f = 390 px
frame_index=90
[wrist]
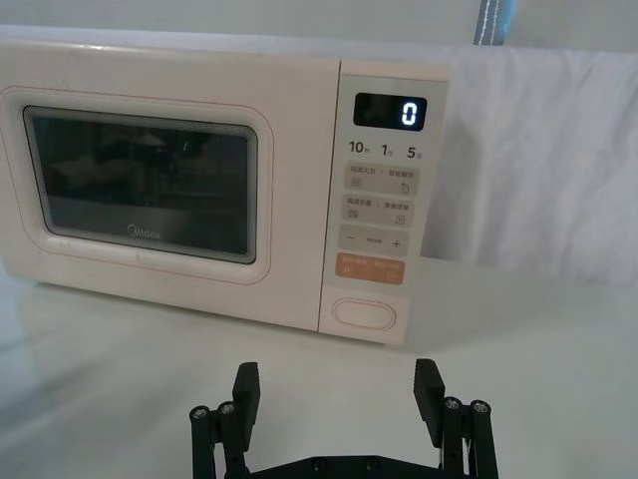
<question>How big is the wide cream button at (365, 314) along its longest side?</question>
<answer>~5.8 cm.</answer>
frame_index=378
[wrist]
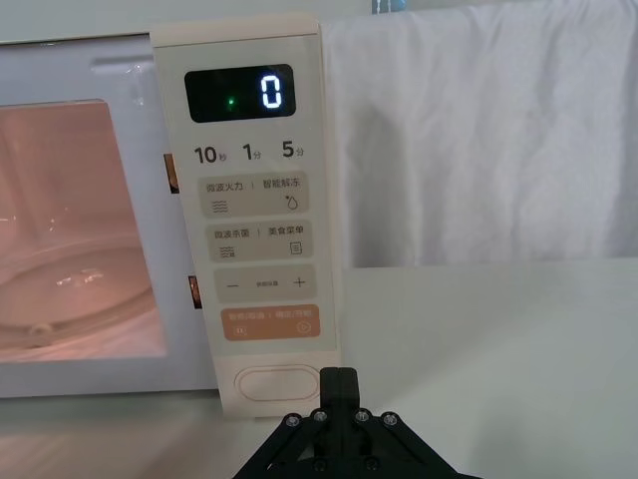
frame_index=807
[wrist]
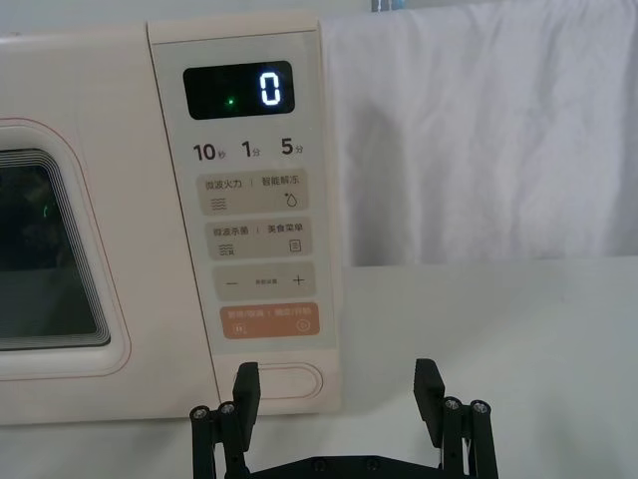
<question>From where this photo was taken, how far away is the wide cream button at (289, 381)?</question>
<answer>~25.3 cm.</answer>
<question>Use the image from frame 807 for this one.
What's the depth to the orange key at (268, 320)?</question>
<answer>~23.6 cm.</answer>
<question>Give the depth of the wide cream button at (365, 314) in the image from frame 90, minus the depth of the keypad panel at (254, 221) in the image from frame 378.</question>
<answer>14.5 cm.</answer>
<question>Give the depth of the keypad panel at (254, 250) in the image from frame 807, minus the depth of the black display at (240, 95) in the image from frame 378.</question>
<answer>2.9 cm.</answer>
